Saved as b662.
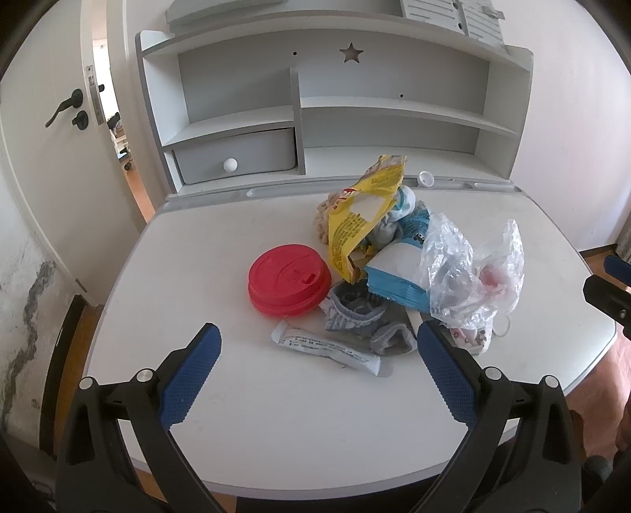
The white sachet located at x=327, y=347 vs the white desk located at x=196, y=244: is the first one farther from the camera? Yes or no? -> No
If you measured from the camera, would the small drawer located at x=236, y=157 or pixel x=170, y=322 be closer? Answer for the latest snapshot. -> Pixel x=170, y=322
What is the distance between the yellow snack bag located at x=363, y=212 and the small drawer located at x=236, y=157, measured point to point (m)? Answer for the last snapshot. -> 0.309 metres
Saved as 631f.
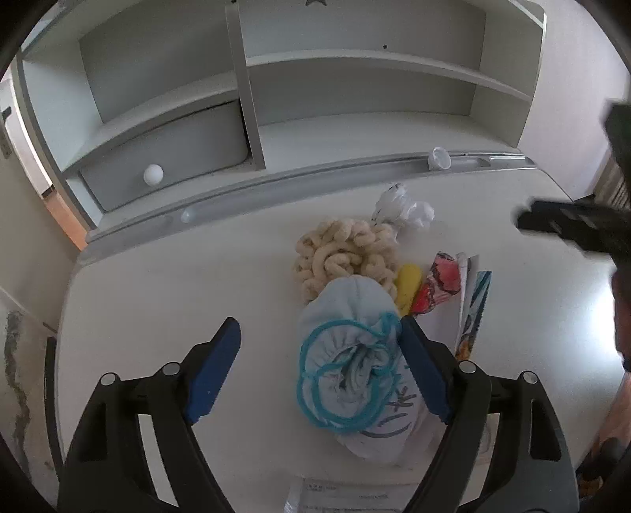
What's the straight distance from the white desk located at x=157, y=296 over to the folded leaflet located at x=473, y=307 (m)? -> 0.234 metres
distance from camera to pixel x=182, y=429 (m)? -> 0.044 metres
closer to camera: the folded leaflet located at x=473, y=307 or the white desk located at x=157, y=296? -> The folded leaflet
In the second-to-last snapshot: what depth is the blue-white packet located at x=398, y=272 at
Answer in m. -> 0.164 metres
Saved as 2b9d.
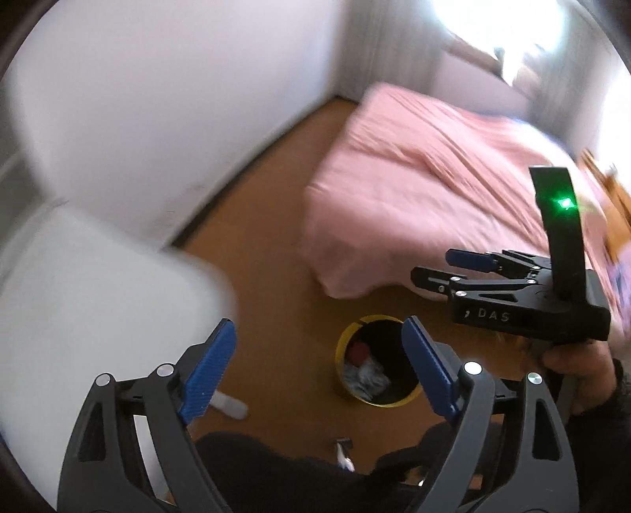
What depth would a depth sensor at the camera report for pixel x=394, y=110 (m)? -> 1.254 metres
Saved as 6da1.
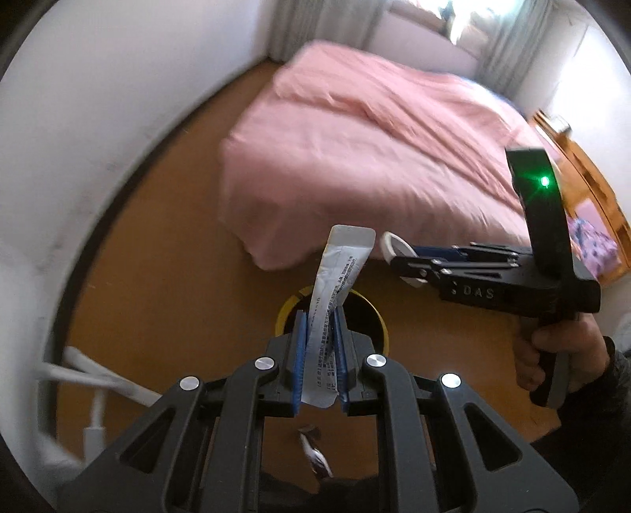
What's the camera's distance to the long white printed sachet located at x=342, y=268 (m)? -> 0.134 metres
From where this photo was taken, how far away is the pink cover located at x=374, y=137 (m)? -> 0.657 metres
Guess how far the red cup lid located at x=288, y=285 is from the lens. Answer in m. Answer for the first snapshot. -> 0.210 metres
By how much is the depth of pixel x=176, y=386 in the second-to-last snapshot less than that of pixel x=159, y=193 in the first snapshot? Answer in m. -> 0.480 metres
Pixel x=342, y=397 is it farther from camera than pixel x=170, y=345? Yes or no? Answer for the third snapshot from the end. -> No
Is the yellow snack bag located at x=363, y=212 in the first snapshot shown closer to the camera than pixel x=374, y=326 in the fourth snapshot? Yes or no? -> Yes
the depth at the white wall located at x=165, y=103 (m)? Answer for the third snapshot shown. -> 0.574 metres
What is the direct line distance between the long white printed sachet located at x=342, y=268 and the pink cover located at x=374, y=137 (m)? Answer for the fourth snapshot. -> 0.658 metres
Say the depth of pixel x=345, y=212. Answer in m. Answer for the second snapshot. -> 0.213 metres
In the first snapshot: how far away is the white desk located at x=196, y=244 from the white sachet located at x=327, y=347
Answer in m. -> 0.217 metres
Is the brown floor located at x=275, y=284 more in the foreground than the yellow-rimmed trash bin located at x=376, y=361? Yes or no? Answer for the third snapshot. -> No
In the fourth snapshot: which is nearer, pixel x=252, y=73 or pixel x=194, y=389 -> Pixel x=194, y=389
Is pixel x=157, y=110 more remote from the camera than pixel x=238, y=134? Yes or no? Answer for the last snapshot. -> Yes
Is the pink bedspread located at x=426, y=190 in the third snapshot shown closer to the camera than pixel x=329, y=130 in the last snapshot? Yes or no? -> No
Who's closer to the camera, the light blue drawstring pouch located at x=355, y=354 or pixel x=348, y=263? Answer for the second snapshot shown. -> The light blue drawstring pouch located at x=355, y=354
